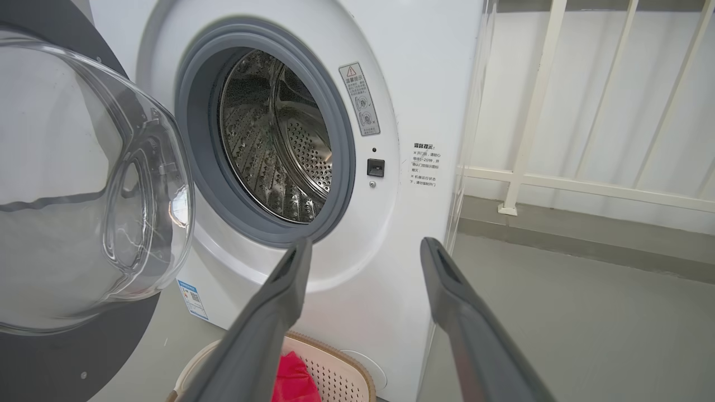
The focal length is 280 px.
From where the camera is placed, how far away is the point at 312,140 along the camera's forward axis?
0.823 m

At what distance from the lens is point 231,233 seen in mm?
542

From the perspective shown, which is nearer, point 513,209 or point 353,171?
point 353,171

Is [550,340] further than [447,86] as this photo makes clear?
Yes

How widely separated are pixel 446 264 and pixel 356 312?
393 millimetres

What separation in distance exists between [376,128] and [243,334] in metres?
0.312

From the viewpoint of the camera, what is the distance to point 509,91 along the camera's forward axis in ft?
3.625

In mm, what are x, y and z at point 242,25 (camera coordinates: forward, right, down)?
(351, -148, -263)

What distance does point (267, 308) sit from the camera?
3.05 inches

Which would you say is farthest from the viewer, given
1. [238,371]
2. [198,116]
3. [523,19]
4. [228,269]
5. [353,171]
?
[523,19]

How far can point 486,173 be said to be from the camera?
118.8 cm

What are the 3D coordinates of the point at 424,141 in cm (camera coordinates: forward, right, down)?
(30.2, 7.6, -9.3)

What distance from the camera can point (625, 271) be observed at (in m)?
0.960

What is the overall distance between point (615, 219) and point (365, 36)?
1.438m

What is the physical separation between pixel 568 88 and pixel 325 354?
1.317m

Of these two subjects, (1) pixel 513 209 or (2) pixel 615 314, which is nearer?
(2) pixel 615 314

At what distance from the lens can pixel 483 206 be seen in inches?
49.34

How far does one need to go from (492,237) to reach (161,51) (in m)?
1.193

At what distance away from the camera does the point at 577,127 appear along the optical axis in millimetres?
1088

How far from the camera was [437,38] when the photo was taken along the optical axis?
0.847ft

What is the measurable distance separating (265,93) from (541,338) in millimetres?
991

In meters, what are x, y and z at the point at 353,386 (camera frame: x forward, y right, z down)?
(0.482, -0.004, 0.284)

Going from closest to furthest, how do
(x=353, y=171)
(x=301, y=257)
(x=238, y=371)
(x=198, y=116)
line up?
(x=238, y=371), (x=301, y=257), (x=353, y=171), (x=198, y=116)
